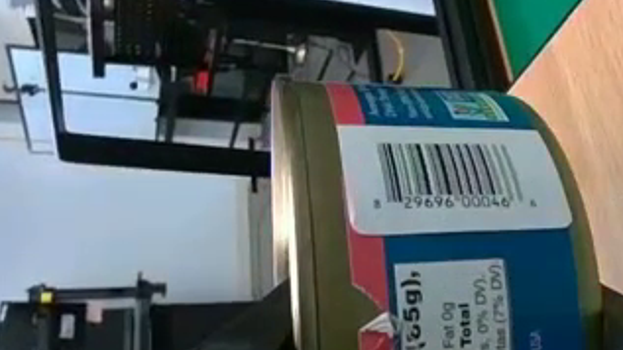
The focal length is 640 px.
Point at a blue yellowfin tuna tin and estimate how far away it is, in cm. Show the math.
Position in the image: (435, 252)
Endpoints: (294, 309), (598, 302)
Span in pixels = √((598 − 294)² + (309 − 302)²) = 304 px
Actual span ≈ 4.2 cm
Depth = focal length × actual span / span in pixels = 640 × 4.2 / 304 = 8.8 cm
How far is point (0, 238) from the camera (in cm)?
350.8
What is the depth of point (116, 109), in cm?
347.6
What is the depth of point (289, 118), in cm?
9.5
